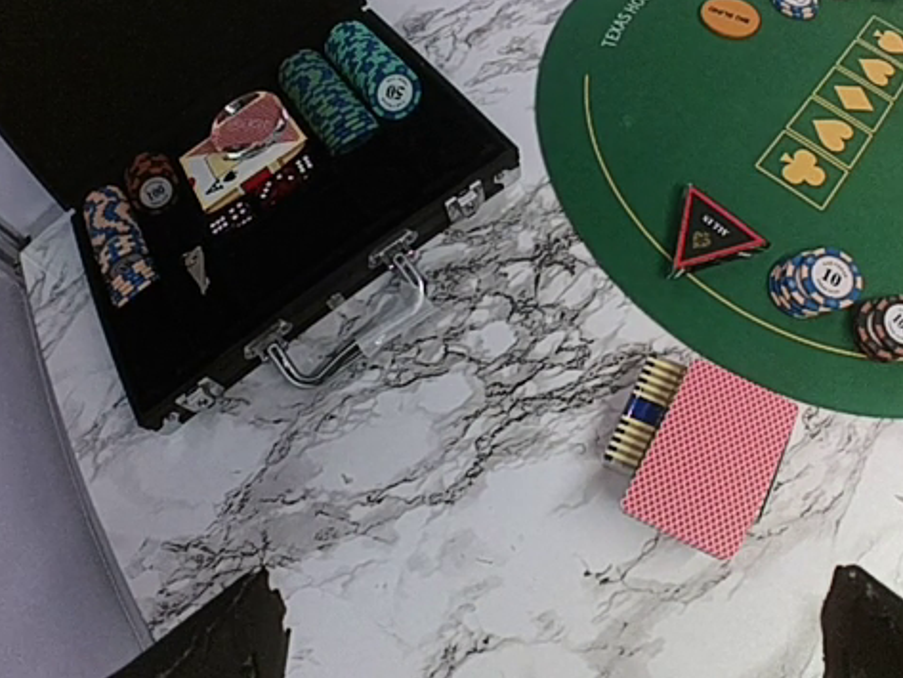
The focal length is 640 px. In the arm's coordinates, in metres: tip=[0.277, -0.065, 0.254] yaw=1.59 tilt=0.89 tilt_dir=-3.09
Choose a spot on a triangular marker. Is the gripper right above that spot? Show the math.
Triangular marker: pixel (713, 235)
Going straight down, the gripper lands at: (577, 591)
Offset right in the image ≈ 0.091 m
Offset up in the image ≈ 0.203 m
Image right, in the arm's axes = (cos(yaw), sin(yaw)) = (cos(1.59), sin(1.59)) = (-0.019, 1.000)
Image up, in the arm's axes = (-sin(yaw), cos(yaw)) = (-1.000, -0.019)
Move = offset right · image right + offset up · image up = 0.091 · (-0.019, 1.000) + 0.203 · (-1.000, -0.019) = (-0.205, 0.087) m
New position = tip + move = (0.277, -0.065) + (-0.205, 0.087) = (0.072, 0.022) m
Distance to move = √((-0.205)² + 0.087²) = 0.223 m
Lined up (within 0.02 m)? 0.223 ≥ 0.02, so no
